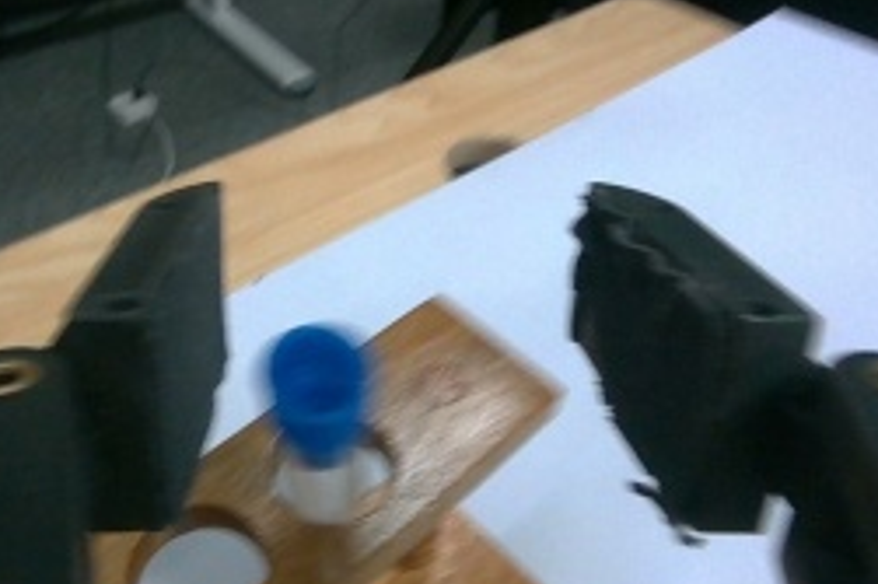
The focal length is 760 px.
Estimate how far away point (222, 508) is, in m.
0.129
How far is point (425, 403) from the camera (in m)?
0.147
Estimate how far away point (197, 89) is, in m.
1.546
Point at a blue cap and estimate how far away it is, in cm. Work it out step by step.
Location: (320, 365)
Edges: (320, 326), (320, 466)
Apparent span = 466 - 326 = 140 px
Actual span ≈ 2.1 cm
Distance = focal length · actual span / apparent span = 760 · 2.1 / 140 = 11.4 cm
